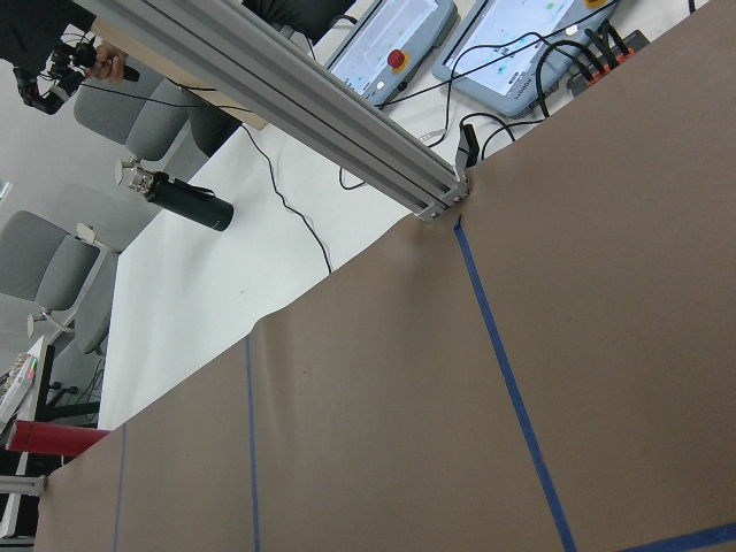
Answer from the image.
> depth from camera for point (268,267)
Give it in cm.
Point (268,267) appears at a camera distance of 105.0cm.
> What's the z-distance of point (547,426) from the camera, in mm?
Point (547,426) lies at roughly 459mm from the camera.
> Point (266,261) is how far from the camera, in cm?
Point (266,261) lies at roughly 106.3cm from the camera.
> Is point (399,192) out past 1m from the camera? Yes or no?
no
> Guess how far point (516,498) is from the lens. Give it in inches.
In camera coordinates, point (516,498) has a depth of 18.0in.
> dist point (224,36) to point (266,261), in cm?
A string stretched from point (224,36) to point (266,261) would measure 68.7cm.
